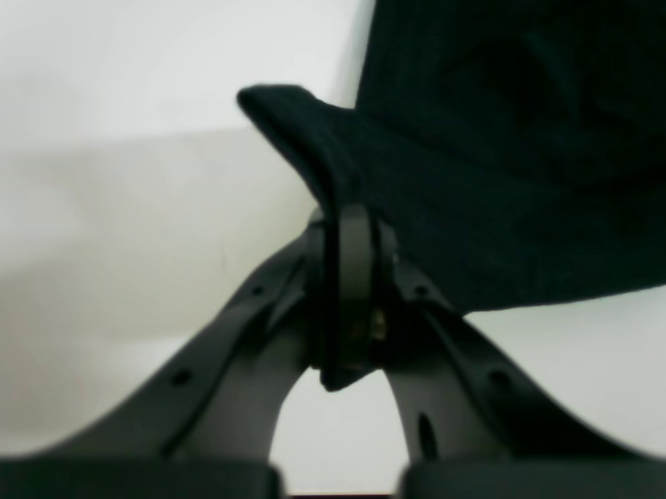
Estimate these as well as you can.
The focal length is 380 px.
### From where this photo was taken, how far away is point [156, 127], in mm? Roughly is fine. Answer in a sentence.
Along the camera's viewing axis, point [156, 127] is 180 millimeters out.

### Under 80 millimeters from the camera, point [482, 403]?
yes

### Can you tell how far point [139, 233] is from the camera, in mm? Roughly is fine. Answer in a sentence.
The depth of point [139, 233] is 184 millimeters.

